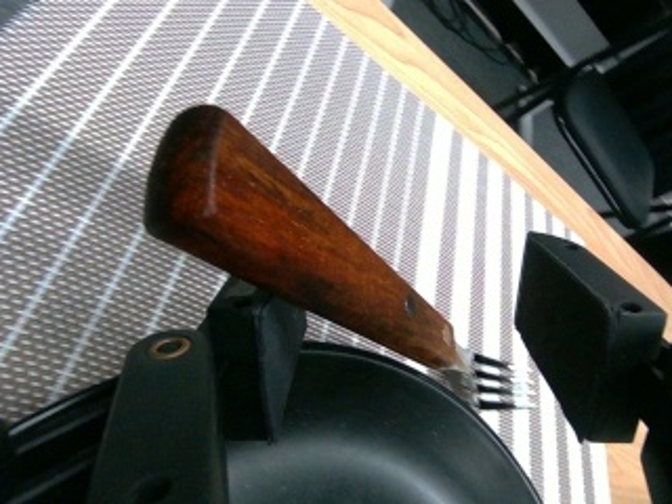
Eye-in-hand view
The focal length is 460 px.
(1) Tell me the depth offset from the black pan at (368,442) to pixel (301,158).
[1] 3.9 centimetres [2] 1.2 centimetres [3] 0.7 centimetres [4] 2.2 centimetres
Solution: [1]
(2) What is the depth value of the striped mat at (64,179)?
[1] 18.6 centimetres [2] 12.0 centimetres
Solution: [2]
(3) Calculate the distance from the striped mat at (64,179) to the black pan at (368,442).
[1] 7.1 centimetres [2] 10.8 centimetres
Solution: [2]
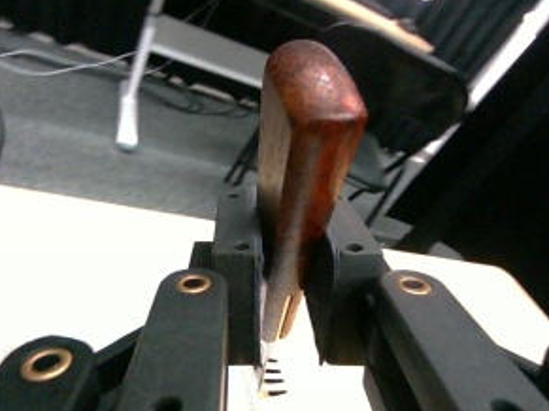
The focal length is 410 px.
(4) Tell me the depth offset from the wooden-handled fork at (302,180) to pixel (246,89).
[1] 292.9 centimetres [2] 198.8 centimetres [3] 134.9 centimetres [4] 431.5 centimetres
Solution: [2]
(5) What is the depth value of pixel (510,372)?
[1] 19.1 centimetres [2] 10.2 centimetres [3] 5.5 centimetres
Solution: [3]
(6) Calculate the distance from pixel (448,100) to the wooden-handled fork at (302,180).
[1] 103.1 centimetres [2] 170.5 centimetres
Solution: [1]
